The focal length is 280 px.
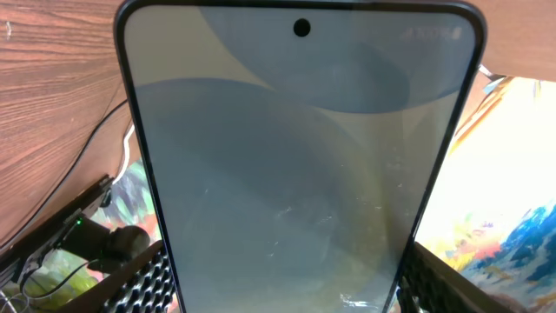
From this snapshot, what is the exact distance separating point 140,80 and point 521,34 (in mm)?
770

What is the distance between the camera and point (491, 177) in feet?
3.539

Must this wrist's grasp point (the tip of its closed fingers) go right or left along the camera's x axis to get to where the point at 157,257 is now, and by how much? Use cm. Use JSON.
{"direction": "left", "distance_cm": 3.4}

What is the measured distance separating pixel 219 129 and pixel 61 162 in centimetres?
44.3

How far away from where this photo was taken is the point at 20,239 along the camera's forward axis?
0.413 m

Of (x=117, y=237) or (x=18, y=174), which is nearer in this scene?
(x=18, y=174)

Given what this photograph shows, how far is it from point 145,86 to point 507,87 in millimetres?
1212

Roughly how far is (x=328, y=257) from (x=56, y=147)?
16.24 inches

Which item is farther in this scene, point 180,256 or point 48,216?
point 48,216

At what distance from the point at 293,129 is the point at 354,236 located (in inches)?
1.46

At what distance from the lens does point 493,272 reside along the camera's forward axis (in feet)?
4.202

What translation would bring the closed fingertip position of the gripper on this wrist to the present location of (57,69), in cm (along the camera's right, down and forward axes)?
(-21.8, -12.1, 18.2)

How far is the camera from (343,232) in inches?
3.13

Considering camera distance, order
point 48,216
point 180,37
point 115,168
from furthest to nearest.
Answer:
point 115,168 > point 48,216 > point 180,37

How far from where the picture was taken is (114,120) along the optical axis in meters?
0.488

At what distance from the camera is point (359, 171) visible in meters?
0.071

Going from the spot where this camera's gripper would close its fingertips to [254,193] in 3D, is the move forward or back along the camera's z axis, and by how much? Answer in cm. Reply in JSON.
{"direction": "back", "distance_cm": 2.1}

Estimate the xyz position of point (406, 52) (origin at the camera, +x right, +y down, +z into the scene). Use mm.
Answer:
(27, -22, 59)

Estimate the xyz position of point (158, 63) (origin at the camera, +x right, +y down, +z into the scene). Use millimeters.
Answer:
(-26, -20, 61)

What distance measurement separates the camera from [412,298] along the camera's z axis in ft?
0.277

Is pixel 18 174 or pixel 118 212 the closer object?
pixel 18 174

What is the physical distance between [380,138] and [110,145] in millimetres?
596

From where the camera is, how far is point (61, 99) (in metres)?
0.311

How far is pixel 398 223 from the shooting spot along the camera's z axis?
7.8 cm

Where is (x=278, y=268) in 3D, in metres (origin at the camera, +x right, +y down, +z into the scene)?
(0.000, 0.034, 0.087)

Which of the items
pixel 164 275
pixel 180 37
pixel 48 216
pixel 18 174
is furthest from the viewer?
pixel 48 216

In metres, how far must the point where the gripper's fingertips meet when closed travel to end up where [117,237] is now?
0.519
